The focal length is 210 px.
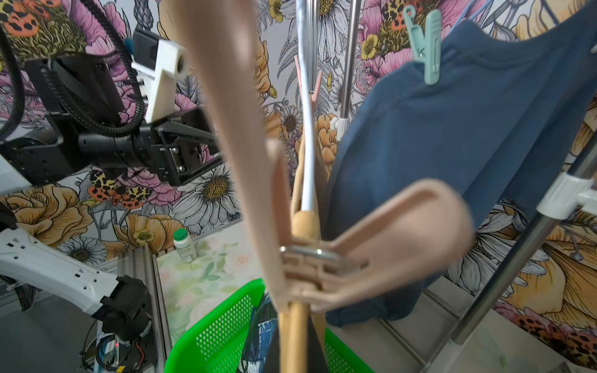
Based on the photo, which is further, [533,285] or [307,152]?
[533,285]

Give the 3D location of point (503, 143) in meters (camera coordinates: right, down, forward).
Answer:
(0.236, -0.054, 0.234)

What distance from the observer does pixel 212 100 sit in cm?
4.8

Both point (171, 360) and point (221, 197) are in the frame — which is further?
point (221, 197)

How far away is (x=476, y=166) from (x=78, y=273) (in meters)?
0.666

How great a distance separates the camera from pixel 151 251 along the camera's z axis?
763mm

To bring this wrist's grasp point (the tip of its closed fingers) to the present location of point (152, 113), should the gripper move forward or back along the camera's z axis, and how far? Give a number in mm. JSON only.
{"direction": "forward", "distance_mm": 142}

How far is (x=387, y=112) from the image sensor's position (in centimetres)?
20.6

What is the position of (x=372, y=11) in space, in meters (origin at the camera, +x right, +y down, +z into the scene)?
(0.225, -0.481, 0.589)

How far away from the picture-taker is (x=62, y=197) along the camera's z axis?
56.8 cm

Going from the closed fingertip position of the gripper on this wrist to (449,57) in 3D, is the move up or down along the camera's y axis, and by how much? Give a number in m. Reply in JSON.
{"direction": "up", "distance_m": 0.167}

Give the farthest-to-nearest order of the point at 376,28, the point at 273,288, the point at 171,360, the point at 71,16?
the point at 376,28
the point at 71,16
the point at 171,360
the point at 273,288

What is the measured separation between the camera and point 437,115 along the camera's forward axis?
0.677 ft

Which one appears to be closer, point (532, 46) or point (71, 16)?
point (532, 46)

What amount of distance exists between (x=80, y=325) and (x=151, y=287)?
163 millimetres

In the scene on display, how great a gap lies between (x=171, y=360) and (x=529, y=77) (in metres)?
0.615

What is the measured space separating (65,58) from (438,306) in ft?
2.669

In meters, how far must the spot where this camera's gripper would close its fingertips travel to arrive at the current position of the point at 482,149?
0.254

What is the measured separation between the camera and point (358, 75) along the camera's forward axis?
68.6 centimetres

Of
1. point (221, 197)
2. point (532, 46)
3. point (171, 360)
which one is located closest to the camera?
point (532, 46)

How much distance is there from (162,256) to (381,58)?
0.900 m

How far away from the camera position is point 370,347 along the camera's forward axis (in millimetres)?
477

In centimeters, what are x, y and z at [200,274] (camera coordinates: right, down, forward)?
(-28.6, 23.0, 64.2)

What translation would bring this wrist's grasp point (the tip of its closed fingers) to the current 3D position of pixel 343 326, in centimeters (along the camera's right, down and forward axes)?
(12.3, 25.1, 41.8)

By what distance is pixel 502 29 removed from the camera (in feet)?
1.319

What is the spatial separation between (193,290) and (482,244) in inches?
30.88

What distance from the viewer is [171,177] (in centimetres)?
25.0
